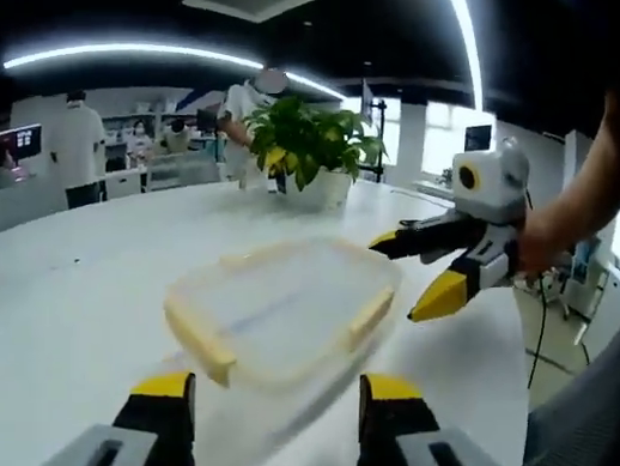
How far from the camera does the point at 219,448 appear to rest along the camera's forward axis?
0.102 metres

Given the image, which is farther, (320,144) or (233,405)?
(320,144)

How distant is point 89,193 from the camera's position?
1.545 m

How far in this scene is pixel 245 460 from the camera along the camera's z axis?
9.8 cm

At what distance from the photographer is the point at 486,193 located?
19.3 cm

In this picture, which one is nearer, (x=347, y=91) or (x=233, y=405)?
(x=233, y=405)

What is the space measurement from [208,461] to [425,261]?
27.1 centimetres

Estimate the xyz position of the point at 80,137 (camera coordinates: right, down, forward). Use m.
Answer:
(-1.864, -0.893, 1.354)

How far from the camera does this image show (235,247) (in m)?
0.400

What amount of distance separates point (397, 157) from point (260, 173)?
5258 millimetres

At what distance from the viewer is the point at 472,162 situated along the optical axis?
0.200 m

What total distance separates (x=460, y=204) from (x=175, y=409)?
292mm

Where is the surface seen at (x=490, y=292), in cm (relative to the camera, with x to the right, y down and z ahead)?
(30.5, 8.8, 33.5)

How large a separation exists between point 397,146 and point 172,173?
4779mm

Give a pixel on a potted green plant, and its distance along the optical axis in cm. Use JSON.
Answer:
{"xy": [312, 141], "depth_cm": 61.0}

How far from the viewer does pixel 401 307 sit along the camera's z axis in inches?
11.03

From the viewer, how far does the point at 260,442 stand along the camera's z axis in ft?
0.367

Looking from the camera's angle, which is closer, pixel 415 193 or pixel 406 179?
pixel 415 193
